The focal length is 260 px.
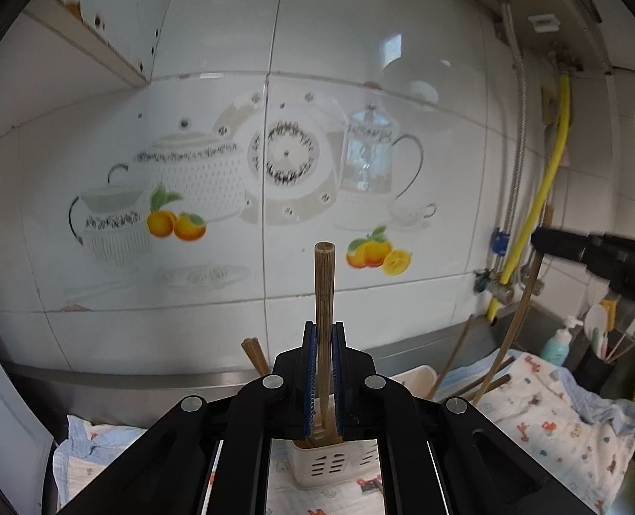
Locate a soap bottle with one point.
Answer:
(556, 343)

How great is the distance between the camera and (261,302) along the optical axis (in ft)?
1.005

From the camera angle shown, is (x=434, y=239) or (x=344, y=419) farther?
(x=434, y=239)

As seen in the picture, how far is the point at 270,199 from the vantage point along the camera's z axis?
26.7 centimetres

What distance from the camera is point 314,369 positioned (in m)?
0.092

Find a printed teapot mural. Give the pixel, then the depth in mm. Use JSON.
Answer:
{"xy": [279, 166], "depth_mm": 258}

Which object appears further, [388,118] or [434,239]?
[434,239]

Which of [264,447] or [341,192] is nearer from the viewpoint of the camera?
[264,447]

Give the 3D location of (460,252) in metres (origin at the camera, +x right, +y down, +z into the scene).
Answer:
(0.231, -0.009, 0.384)

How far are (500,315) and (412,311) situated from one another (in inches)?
10.54

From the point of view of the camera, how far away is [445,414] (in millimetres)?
59

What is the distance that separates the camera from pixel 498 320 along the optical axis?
18.41 inches

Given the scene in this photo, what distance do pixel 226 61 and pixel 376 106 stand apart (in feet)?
0.568

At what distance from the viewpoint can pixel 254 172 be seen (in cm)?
25.2

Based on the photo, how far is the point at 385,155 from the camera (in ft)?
0.947

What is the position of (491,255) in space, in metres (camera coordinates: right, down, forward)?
(0.314, -0.006, 0.403)

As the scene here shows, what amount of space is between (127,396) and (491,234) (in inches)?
25.08

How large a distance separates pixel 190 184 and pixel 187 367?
0.782 ft

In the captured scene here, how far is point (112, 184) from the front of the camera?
0.670ft
